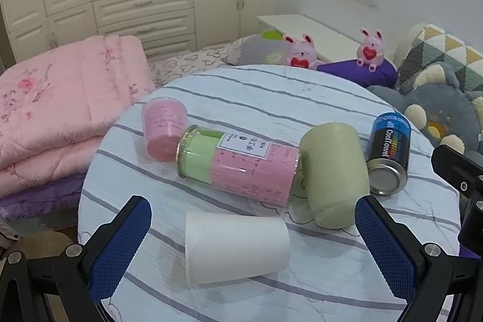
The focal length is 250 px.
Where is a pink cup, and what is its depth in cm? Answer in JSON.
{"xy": [163, 128], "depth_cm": 29.3}
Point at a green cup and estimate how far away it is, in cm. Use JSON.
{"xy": [333, 173], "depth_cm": 23.6}
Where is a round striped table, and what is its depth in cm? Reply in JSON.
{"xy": [256, 316], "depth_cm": 17.2}
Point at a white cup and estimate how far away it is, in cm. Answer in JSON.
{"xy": [236, 248], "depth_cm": 17.5}
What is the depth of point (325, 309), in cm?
17.5
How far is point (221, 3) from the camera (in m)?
1.832
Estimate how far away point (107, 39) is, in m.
1.220
